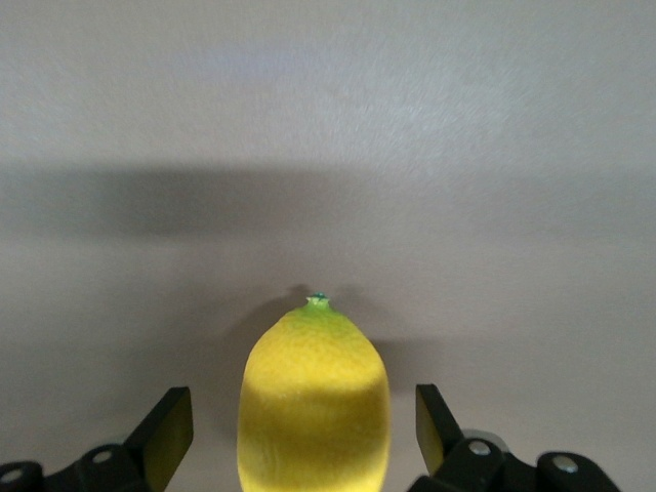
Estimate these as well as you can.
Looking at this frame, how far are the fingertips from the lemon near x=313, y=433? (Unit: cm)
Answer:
Estimated at 4.0 cm.
